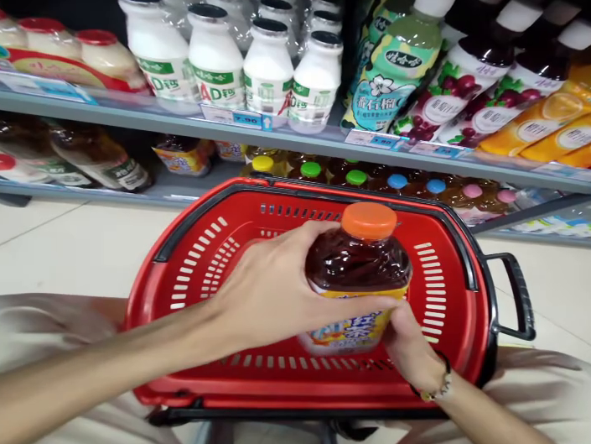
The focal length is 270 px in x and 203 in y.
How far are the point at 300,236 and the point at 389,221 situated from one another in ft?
0.23

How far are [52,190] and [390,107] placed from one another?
0.74 meters

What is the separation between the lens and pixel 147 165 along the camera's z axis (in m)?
0.64

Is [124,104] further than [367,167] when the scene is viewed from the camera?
No

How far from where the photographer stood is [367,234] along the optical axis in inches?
7.59

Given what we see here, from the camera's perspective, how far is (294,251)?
0.21 m

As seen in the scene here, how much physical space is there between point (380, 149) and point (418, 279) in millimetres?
379

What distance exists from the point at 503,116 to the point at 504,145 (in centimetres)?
8.2

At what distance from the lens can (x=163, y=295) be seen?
1.385 ft

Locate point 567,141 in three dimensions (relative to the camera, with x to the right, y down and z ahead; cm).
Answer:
(36.6, -14.0, 28.5)

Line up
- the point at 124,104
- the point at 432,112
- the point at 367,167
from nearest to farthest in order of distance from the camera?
the point at 432,112, the point at 124,104, the point at 367,167

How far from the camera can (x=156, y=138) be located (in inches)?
21.95

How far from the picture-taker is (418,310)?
53.2 centimetres

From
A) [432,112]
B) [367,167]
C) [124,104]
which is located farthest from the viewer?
[367,167]

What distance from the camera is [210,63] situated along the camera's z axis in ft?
0.80

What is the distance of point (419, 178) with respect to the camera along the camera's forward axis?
1.894 feet

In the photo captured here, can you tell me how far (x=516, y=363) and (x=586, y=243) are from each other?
863mm

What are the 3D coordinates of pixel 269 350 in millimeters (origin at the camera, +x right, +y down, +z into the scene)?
(-34, 269, 496)

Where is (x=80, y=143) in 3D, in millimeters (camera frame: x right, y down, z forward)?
(-347, -176, 486)

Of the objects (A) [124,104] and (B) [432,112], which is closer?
(B) [432,112]

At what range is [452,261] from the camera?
0.45m

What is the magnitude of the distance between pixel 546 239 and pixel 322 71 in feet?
3.16
